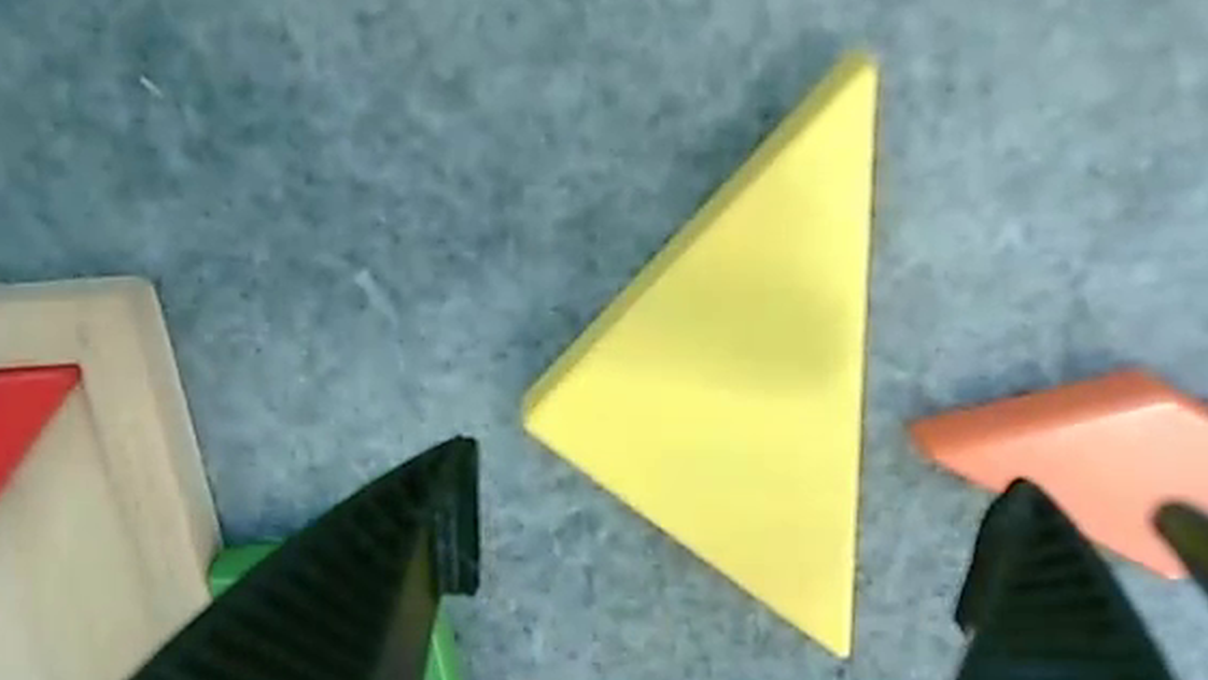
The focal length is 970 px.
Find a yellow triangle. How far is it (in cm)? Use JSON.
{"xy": [750, 375], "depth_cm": 14.0}
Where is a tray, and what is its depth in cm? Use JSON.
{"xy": [160, 394], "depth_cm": 14.6}
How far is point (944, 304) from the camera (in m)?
0.14
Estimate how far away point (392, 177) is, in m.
0.14
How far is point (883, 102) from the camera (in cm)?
13.3
